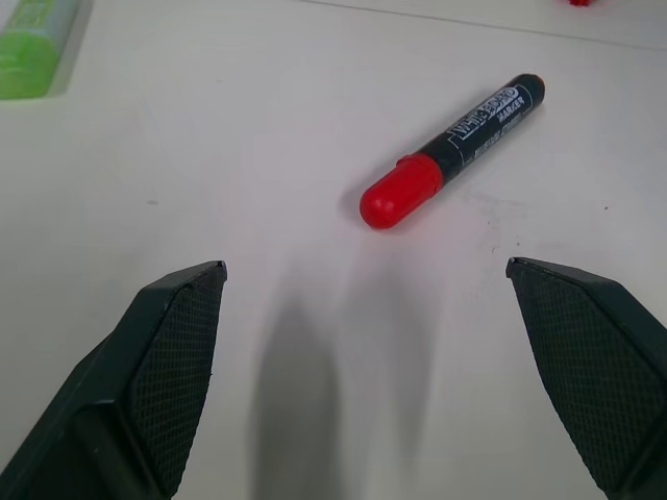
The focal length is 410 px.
For a 4 centimetres opening, is the marker located at column 420, row 174 narrow enough? (yes/no)
Answer: Yes
